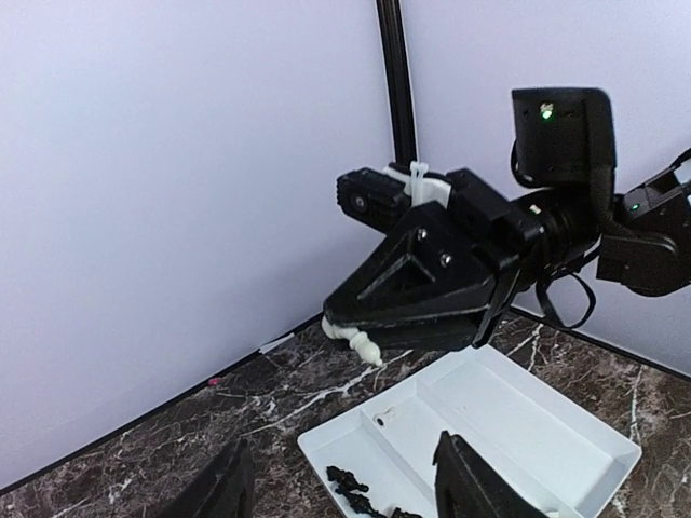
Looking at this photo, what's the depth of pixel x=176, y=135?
16.3 inches.
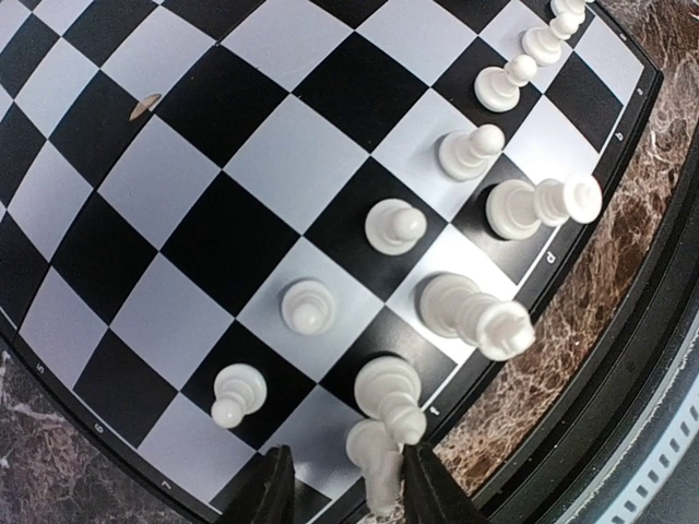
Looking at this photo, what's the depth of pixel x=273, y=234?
4.2 inches.
